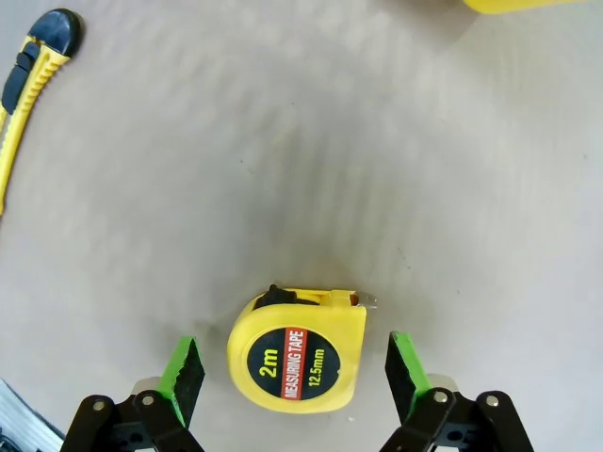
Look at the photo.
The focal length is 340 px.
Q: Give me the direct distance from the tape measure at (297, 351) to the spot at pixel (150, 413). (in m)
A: 0.065m
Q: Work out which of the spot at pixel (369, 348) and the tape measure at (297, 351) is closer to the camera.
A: the tape measure at (297, 351)
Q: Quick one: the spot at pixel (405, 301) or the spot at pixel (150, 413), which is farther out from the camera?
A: the spot at pixel (405, 301)
